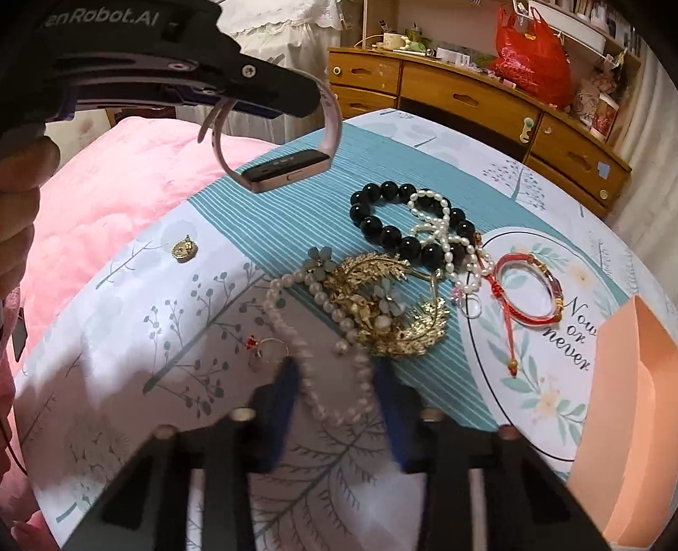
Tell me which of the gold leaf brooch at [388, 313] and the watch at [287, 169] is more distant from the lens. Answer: the gold leaf brooch
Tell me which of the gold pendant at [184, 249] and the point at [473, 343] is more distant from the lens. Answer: the gold pendant at [184, 249]
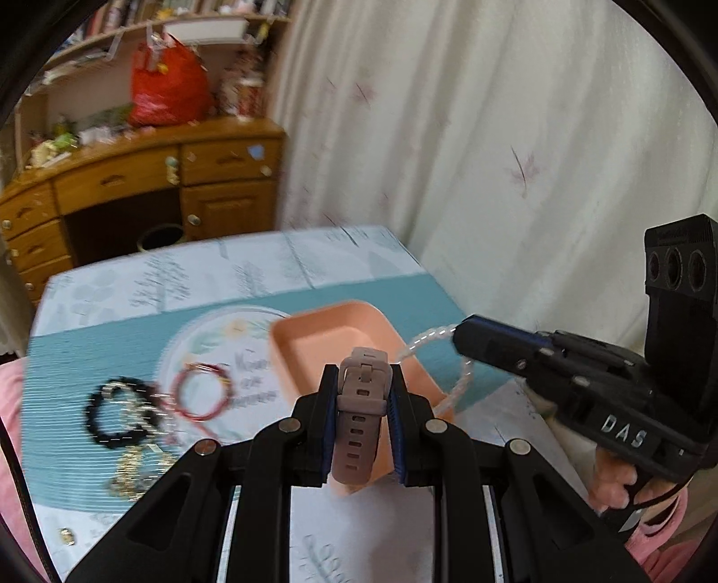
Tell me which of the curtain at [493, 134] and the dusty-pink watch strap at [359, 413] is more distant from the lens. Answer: the curtain
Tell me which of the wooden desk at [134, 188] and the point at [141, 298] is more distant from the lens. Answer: the wooden desk at [134, 188]
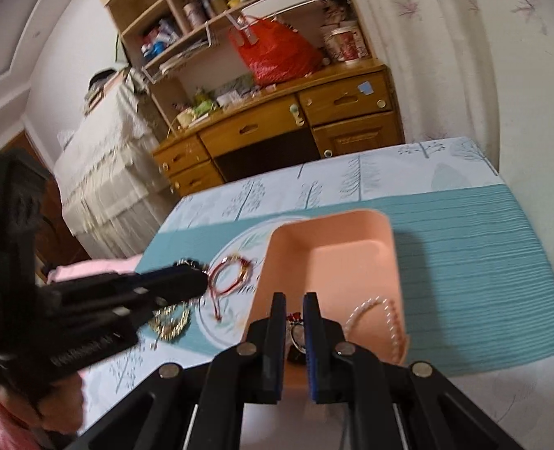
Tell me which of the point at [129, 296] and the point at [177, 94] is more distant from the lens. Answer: the point at [177, 94]
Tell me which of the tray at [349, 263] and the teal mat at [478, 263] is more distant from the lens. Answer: the tray
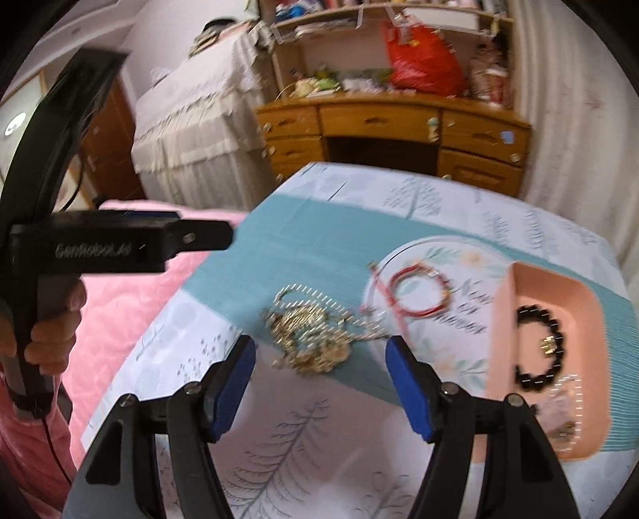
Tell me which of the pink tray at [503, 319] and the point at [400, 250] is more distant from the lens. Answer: the point at [400, 250]
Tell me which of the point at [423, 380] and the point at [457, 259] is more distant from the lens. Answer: the point at [457, 259]
